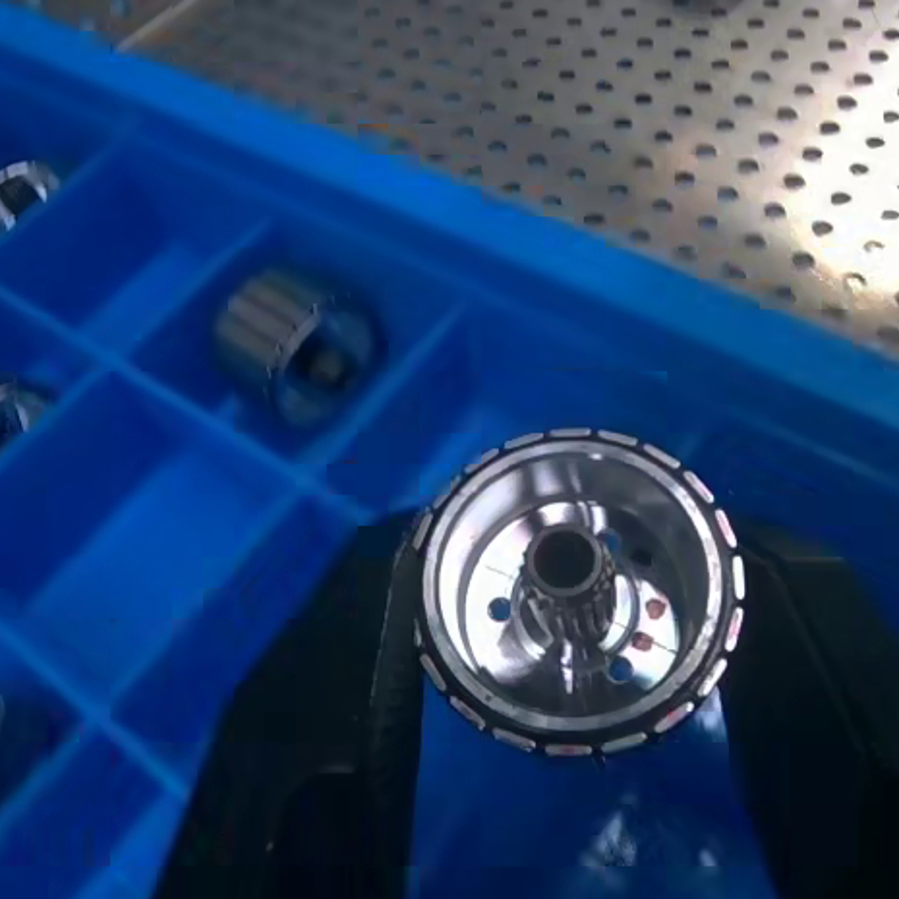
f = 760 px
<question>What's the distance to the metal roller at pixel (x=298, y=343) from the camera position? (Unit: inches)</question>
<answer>The range from the camera to the metal roller at pixel (x=298, y=343) is 6.8 inches.</answer>
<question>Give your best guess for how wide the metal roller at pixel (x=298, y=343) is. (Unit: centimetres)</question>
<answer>Edge to edge, the metal roller at pixel (x=298, y=343) spans 3.5 centimetres.</answer>
